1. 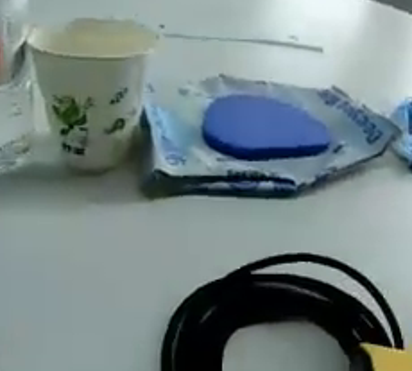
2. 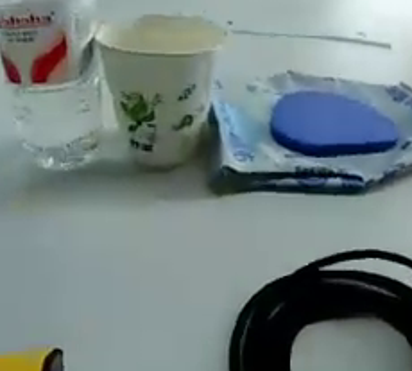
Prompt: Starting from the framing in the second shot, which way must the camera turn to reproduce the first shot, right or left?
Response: right

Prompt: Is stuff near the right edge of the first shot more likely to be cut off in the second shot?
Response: yes

